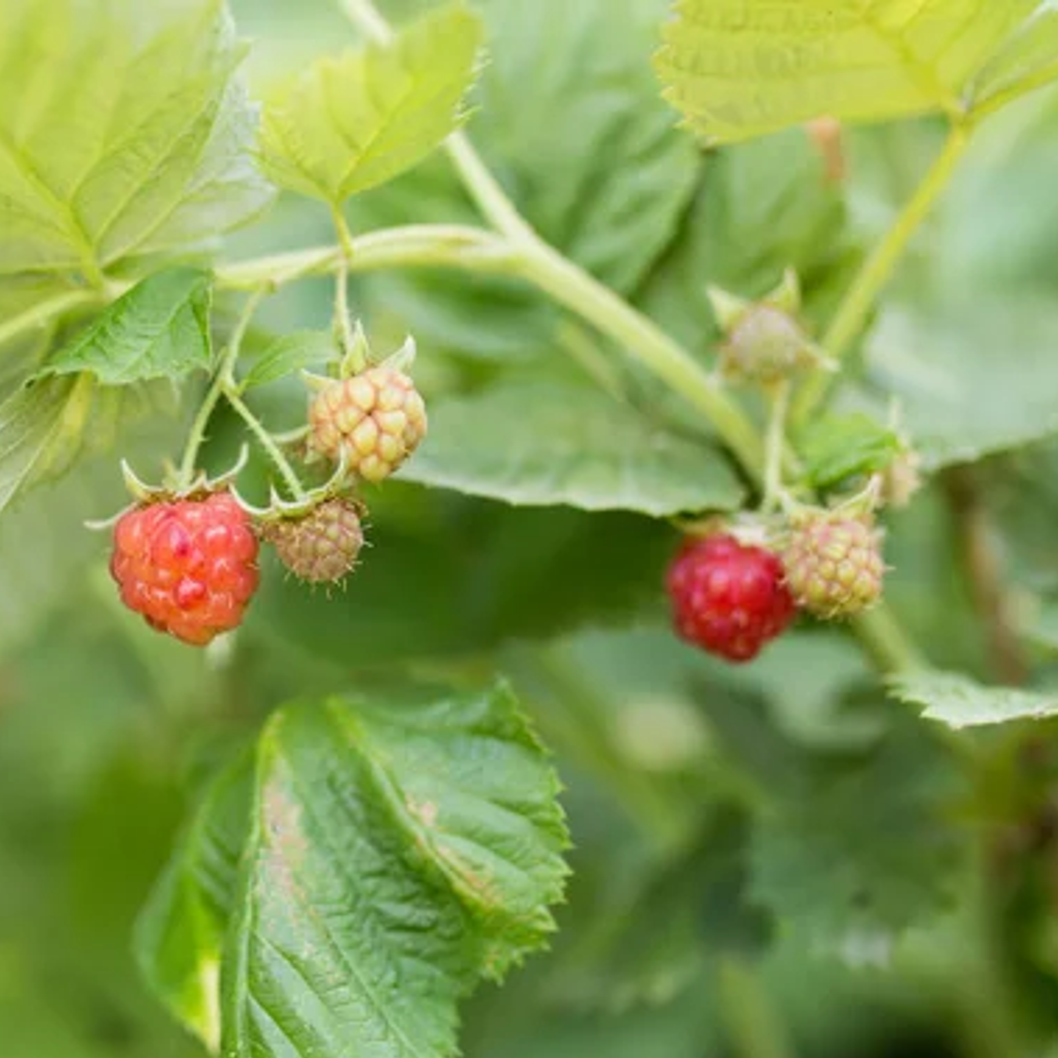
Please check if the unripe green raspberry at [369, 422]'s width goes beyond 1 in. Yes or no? no
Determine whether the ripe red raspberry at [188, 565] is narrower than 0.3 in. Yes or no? no
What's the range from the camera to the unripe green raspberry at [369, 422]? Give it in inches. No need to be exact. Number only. 13
